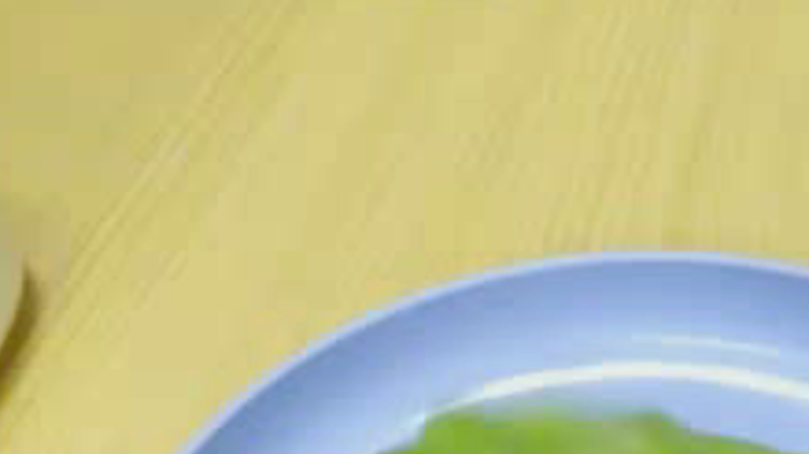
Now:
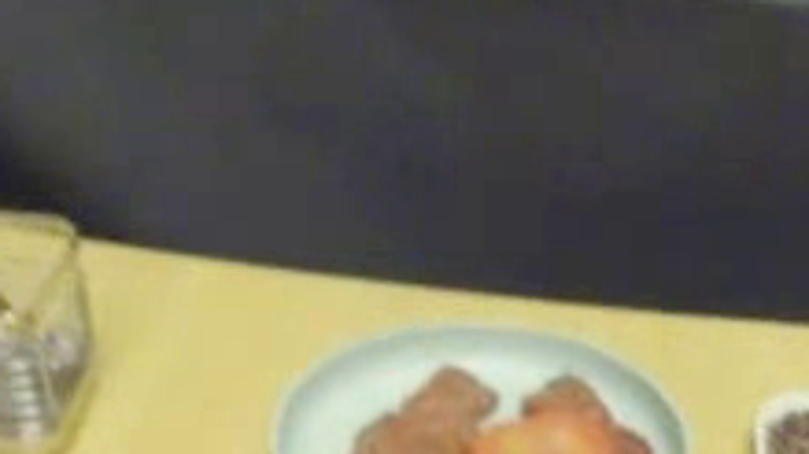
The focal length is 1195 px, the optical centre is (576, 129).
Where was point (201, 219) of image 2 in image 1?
out of view
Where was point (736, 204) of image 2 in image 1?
out of view
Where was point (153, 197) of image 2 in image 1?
out of view
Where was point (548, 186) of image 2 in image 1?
out of view
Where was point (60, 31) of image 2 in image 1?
out of view
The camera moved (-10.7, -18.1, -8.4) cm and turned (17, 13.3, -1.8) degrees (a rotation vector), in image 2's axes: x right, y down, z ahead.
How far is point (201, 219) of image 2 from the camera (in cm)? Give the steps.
In image 1: out of view, so can't triangulate
Depth ≈ 83.7 cm
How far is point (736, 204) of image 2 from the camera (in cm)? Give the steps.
In image 1: out of view, so can't triangulate
Depth ≈ 84.3 cm
